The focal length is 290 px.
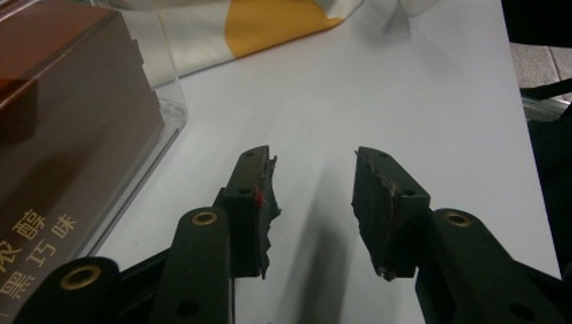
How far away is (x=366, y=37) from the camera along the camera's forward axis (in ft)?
0.671

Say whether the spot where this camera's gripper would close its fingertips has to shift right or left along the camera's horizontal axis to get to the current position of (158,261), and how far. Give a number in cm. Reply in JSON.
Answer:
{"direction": "left", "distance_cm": 3.7}

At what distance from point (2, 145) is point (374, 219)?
95 mm

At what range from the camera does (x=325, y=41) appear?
0.653 feet

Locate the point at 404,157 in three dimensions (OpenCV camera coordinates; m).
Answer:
(0.059, -0.003, 0.145)

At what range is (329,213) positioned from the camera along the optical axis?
0.125 m

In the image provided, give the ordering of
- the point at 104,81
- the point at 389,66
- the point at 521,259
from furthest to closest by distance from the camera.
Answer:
the point at 389,66, the point at 521,259, the point at 104,81

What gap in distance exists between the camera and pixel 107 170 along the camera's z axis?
104mm

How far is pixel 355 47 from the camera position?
0.643 feet

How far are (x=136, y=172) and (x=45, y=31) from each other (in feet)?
0.188

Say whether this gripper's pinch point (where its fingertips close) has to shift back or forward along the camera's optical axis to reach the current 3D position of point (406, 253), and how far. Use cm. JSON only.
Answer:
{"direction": "back", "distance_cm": 4.0}

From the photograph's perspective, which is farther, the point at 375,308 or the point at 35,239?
the point at 375,308

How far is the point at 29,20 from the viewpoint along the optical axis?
0.085 m

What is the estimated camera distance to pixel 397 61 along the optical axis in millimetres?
191

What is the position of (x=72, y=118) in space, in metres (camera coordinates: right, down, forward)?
(-0.063, -0.013, 0.085)

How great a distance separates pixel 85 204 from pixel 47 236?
14 mm

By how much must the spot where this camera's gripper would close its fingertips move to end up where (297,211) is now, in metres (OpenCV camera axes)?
(-0.005, 0.013, 0.011)

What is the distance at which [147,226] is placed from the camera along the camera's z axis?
11.6 centimetres

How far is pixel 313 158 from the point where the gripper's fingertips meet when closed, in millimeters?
29

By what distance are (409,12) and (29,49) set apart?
22.2 cm

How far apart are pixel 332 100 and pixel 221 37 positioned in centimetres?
7.2

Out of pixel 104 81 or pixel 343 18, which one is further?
pixel 343 18

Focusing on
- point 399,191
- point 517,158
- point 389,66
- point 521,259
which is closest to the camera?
point 399,191

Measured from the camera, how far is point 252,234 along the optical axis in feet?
0.236

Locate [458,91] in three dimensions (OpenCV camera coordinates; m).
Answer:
(0.105, -0.043, 0.177)

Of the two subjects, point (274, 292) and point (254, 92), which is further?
point (254, 92)
